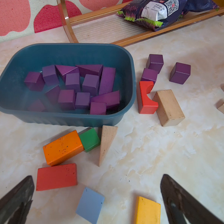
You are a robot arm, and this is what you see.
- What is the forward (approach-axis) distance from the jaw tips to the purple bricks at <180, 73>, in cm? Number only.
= 20.4
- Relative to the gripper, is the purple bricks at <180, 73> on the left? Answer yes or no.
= no
